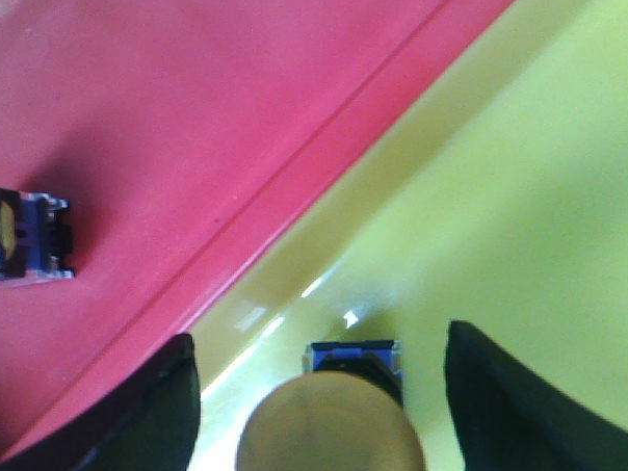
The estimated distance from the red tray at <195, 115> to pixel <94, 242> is 6.1 centimeters.
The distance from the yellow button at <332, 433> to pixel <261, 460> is 1.5 centimeters.
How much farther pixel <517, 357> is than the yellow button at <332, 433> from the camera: 6.6 centimeters.
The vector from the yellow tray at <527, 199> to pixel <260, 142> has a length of 9.3 centimeters.
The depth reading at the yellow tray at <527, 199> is 16.8 centimeters.
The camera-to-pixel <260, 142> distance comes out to 18.5 centimeters.
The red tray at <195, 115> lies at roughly 19.0 centimeters from the camera.
